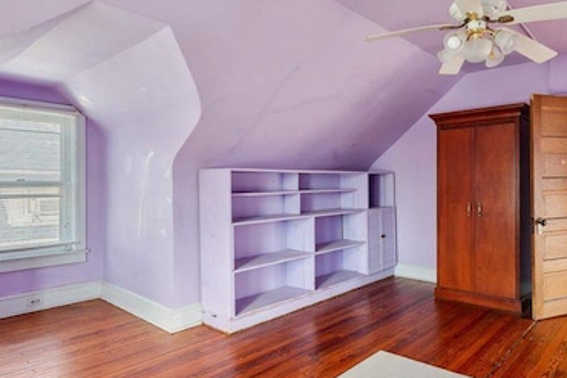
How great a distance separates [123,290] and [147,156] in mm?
1458

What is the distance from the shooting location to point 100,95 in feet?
13.0

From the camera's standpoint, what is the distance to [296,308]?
12.8ft

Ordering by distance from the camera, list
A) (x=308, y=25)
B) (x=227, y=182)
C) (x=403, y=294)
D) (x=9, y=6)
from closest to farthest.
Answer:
(x=9, y=6) < (x=308, y=25) < (x=227, y=182) < (x=403, y=294)

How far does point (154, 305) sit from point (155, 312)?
70 mm

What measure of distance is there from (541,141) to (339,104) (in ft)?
6.24

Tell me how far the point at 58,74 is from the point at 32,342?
229 centimetres

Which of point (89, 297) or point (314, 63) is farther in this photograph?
point (89, 297)

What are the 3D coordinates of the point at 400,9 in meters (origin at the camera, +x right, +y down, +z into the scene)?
(0.88, -1.33, 2.79)

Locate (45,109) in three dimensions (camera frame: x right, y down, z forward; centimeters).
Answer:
(-227, -79, 445)

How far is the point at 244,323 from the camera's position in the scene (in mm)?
3529

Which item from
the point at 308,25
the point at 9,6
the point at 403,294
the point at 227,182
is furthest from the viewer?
the point at 403,294

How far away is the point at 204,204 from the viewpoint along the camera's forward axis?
3.71 meters

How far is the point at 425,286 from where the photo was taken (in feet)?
14.3

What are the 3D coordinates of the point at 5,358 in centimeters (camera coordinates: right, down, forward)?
(-194, 123, 330)

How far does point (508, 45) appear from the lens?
2.02 m

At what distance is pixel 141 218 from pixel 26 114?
1.56 metres

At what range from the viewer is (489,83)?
400cm

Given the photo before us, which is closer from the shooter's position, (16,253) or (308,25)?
(308,25)

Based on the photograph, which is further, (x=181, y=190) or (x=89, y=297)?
(x=89, y=297)

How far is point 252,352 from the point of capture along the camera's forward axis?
119 inches

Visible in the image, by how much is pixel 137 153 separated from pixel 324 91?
1869 mm

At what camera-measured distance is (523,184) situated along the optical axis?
3566mm
